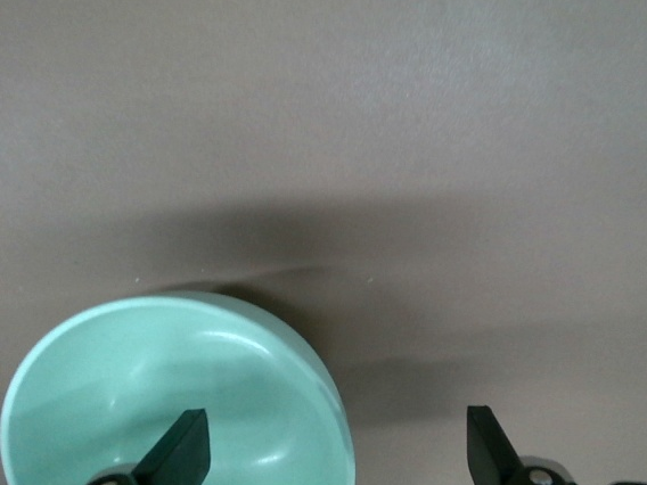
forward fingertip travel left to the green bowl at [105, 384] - 2.7 centimeters
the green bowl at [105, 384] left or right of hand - left
